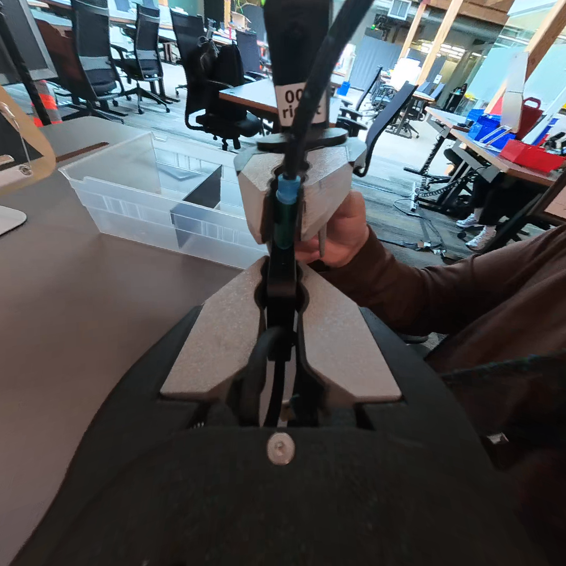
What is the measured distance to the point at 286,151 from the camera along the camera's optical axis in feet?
0.317

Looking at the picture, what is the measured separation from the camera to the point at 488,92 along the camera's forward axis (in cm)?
441.4

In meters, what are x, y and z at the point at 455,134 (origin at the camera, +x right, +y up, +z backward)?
(1.586, 1.369, -2.185)

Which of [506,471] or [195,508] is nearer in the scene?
[195,508]

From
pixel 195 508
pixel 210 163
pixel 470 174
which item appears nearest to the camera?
pixel 195 508

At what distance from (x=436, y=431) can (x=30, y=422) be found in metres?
0.309

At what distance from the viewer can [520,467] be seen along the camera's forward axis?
0.216 metres

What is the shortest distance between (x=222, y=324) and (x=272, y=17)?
0.645ft

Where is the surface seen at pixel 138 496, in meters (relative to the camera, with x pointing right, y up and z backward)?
(-0.026, -0.039, -0.043)

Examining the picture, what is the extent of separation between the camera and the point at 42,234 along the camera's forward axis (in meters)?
0.358

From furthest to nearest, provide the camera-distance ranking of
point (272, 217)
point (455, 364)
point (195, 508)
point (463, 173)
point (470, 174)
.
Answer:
point (463, 173)
point (470, 174)
point (455, 364)
point (272, 217)
point (195, 508)

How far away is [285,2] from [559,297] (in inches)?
14.23

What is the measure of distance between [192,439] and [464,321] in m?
0.432

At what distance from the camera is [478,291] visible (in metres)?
0.341

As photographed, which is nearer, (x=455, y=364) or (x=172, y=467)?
(x=172, y=467)

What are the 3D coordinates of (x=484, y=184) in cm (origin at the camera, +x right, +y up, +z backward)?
(177.1, 86.3, -209.0)

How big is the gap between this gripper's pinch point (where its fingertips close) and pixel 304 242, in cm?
6.5

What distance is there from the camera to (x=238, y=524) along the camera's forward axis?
4.0cm

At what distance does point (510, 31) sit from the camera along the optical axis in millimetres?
4515

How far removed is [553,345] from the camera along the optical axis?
9.26 inches

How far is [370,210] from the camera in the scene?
244.2cm

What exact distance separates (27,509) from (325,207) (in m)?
0.294

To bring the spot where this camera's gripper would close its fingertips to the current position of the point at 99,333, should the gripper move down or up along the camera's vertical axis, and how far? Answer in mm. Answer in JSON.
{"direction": "down", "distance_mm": 72}

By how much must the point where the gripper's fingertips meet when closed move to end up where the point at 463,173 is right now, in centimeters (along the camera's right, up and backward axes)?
(192.4, 115.4, -238.2)

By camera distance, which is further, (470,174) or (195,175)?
(470,174)

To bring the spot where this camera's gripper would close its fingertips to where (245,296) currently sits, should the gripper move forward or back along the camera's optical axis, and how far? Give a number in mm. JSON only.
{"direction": "back", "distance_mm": 53}

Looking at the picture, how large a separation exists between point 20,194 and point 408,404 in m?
0.629
